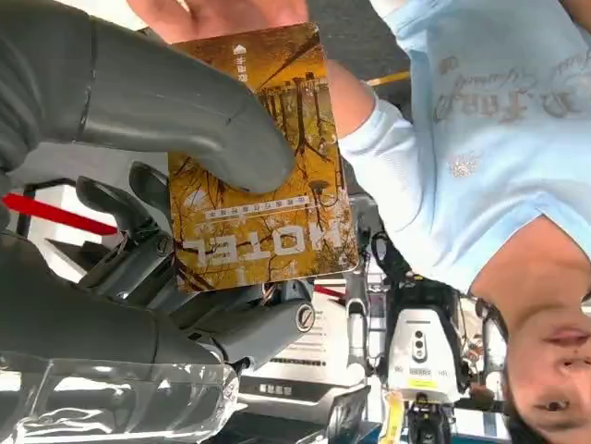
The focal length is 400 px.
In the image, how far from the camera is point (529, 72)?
1.961 ft

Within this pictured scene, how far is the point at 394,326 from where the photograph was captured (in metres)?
1.740

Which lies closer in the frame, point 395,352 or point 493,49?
point 493,49

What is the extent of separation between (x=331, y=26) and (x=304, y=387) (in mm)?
7169

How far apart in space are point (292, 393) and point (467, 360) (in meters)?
6.560

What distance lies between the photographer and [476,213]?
0.609m

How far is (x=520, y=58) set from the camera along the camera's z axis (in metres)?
0.606

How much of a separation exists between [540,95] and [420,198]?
8.68 inches

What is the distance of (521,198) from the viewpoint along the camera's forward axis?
0.581m

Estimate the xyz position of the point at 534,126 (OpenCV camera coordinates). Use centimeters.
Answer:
(34.2, -13.7, 58.0)

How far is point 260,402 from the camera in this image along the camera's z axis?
24.390ft

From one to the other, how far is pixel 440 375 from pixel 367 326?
0.367m

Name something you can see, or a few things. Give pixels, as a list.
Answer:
- card (270,227)

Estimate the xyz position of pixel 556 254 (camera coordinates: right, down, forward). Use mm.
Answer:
(367, 46, 569)

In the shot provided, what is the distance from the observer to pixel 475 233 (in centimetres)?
60.8

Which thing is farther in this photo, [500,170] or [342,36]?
[342,36]

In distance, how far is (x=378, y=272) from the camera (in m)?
1.922

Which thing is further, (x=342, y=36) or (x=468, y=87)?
(x=342, y=36)
